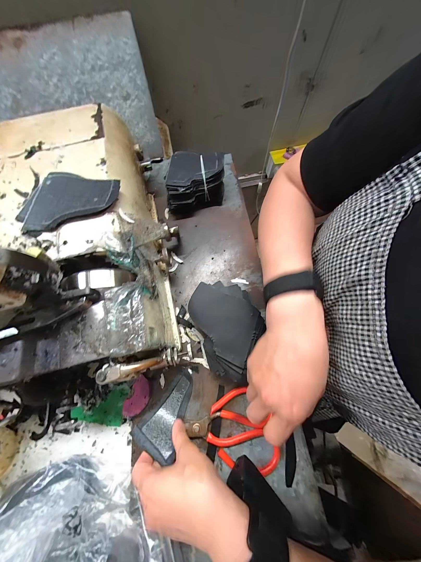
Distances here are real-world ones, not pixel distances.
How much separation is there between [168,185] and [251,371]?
0.357 m

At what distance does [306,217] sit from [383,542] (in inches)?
38.74

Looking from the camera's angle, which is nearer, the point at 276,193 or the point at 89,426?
the point at 276,193

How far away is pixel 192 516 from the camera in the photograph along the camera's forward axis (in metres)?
0.169

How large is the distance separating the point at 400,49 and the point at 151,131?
881 millimetres

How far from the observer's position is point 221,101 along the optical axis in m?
0.521

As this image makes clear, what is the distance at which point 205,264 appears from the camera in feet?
1.224

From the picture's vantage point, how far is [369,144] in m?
0.205

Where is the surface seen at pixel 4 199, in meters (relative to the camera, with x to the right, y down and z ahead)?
(-0.296, -0.118, 0.262)

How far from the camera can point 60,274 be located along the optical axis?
0.719ft

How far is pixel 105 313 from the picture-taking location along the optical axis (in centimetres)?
20.2

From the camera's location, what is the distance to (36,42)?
1.204ft

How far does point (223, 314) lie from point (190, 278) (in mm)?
115

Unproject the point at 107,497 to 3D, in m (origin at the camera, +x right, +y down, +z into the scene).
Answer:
(-0.129, 0.272, 0.229)

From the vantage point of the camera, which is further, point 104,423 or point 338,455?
point 338,455

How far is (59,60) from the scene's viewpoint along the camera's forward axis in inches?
14.94

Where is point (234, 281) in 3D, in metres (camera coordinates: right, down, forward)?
(0.048, 0.001, 0.358)

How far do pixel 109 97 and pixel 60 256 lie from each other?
16.85 inches

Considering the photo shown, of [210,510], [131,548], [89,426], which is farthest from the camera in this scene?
[89,426]

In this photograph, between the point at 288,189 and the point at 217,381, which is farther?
the point at 217,381

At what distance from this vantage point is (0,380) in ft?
0.584

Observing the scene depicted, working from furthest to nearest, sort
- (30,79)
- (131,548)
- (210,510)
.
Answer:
(30,79) → (131,548) → (210,510)

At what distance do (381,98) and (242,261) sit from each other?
0.854ft
